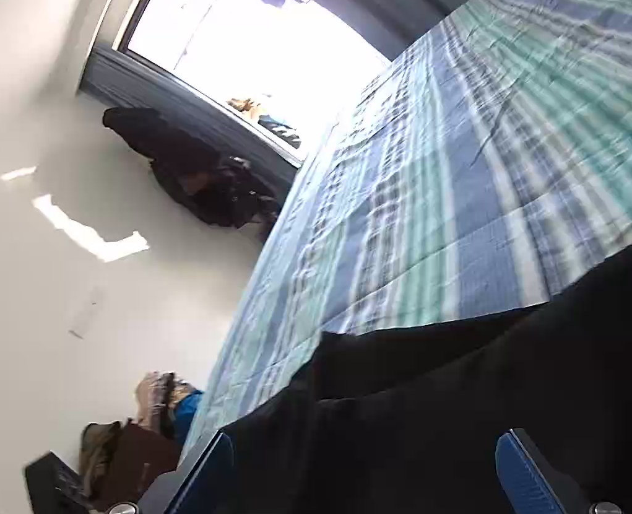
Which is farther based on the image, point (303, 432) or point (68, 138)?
point (68, 138)

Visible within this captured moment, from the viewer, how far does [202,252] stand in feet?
8.45

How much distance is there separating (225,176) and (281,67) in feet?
4.34

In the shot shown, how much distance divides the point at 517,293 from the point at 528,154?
174 millimetres

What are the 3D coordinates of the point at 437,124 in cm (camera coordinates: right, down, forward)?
(19.0, -22.4, 58.1)

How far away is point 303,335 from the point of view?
19.96 inches

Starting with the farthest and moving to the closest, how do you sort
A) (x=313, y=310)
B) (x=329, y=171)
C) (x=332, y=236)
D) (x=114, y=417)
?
1. (x=114, y=417)
2. (x=329, y=171)
3. (x=332, y=236)
4. (x=313, y=310)

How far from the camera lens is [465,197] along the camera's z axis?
366 millimetres

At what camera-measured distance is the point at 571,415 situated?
133 mm

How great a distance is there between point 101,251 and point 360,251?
6.983 feet

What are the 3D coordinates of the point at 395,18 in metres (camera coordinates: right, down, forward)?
(0.421, -1.496, 1.988)

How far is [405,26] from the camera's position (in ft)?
6.58

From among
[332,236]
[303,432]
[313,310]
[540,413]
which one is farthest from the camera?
[332,236]

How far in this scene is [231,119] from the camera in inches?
107.72

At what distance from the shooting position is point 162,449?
4.396 ft

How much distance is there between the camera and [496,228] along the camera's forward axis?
0.959 ft

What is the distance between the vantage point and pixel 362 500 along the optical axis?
0.643 feet

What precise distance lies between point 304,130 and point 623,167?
340.5 centimetres

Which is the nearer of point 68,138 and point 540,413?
point 540,413

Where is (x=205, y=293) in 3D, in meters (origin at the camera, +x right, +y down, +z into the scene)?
(-0.722, 0.216, 2.422)

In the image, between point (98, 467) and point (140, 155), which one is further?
point (140, 155)

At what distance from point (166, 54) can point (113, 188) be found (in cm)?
143.5

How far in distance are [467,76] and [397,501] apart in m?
0.71
